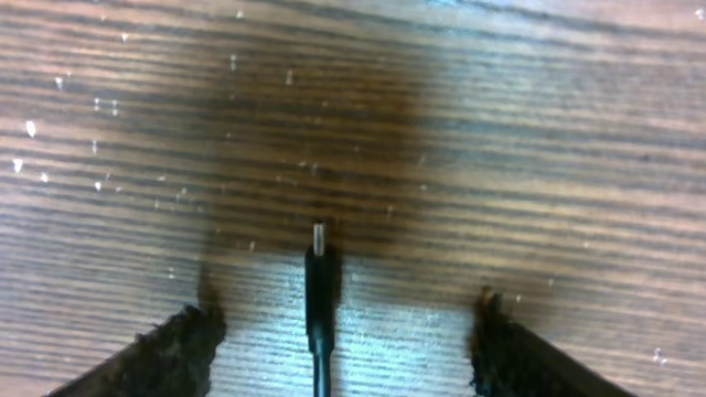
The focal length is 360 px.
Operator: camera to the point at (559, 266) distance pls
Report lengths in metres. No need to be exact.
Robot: 0.09
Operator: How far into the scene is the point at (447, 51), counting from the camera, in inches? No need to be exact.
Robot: 3
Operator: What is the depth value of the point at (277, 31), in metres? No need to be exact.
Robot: 0.08
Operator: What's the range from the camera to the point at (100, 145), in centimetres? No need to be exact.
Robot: 9
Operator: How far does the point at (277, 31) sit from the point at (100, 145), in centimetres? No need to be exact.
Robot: 5
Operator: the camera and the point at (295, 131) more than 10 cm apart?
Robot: no
